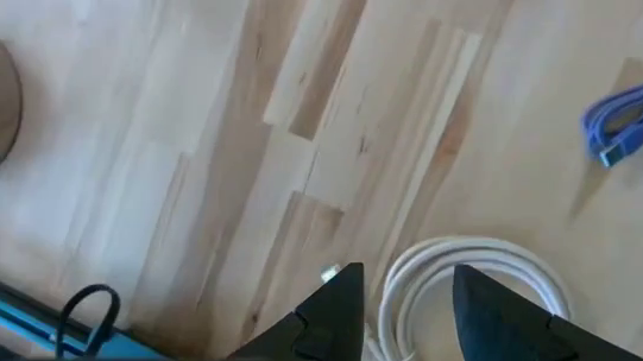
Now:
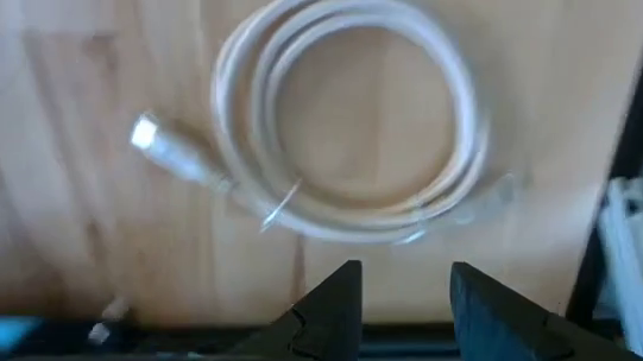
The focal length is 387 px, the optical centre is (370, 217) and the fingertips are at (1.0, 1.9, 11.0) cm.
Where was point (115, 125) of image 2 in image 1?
[313, 259]
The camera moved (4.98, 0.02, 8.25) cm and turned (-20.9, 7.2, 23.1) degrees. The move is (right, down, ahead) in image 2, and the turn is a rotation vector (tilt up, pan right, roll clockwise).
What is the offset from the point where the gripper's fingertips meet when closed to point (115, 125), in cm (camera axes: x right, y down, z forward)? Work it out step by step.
Match in image 1: (313, 259)
Lens distortion: small
Corrected for the turn = (313, 259) rotated by (20.9, -7.2, -23.1) degrees = (255, 149)
Disparity in x = 255 - 115 = 140 px
Pixels from centre = 255 - 370 = -115 px
Depth = (focal length * move right - pixels from centre * move ahead) / disparity = (387 * 4.98 - (-115) * 8.25) / 140 = (1927.26 - (-948.75)) / 140 = 2876.01 / 140 = 20.5 cm
Right of the camera ~ -13.7 cm
Down from the camera ~ -5.0 cm
Offset = (right, down, depth) - fingertips = (-13.7, -5.0, 20.5) - (1.0, 1.9, 11.0) = (-14.7, -6.9, 9.5) cm
Between the fingers? no
